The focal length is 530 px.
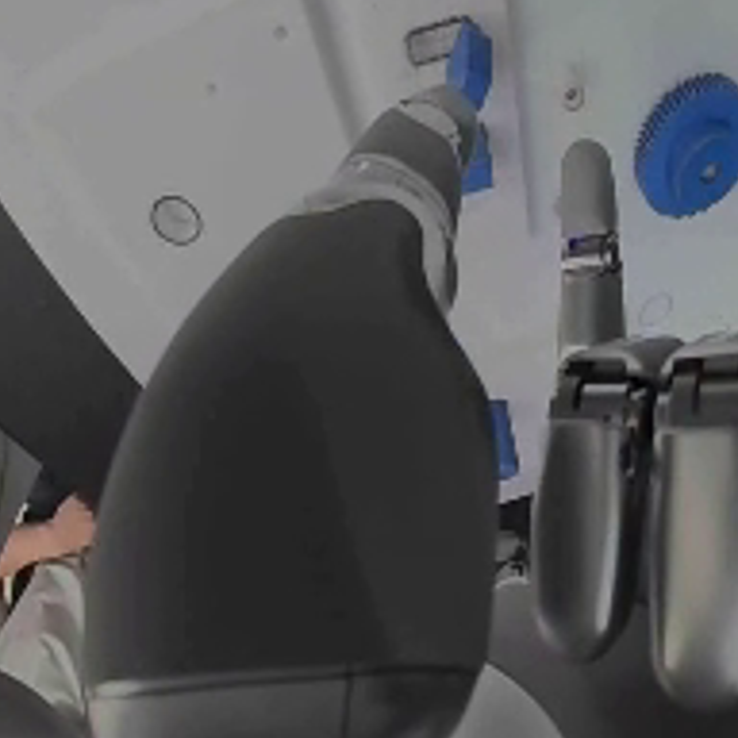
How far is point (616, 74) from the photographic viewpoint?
17.2 cm

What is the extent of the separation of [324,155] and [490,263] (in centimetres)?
8.6

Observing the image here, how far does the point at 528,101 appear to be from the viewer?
182 millimetres

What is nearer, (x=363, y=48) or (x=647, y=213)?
(x=363, y=48)

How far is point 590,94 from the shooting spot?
17.8 cm

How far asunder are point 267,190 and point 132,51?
6.6 centimetres

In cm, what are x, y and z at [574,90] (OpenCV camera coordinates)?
(7.2, -8.1, 16.7)

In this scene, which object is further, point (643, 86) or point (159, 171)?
point (159, 171)

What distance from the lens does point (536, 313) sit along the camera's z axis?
10.05 inches

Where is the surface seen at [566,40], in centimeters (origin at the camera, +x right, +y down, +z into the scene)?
(6.8, -9.7, 16.5)

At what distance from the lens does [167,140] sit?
7.46 inches

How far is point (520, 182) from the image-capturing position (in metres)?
0.20

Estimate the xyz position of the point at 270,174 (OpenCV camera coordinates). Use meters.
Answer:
(-0.039, -0.058, 0.197)

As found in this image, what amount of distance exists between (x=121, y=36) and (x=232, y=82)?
46 mm

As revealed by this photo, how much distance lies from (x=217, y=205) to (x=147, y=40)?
0.06 m

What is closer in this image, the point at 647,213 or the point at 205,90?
the point at 205,90

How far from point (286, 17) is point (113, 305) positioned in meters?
0.15

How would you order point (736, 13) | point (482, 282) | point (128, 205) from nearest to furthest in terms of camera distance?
1. point (736, 13)
2. point (128, 205)
3. point (482, 282)

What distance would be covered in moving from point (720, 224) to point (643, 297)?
5.3 centimetres

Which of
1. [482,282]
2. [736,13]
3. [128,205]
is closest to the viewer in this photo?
[736,13]

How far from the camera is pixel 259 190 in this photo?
7.96 inches

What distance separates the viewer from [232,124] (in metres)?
0.18

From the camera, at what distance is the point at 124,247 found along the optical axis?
0.738 ft
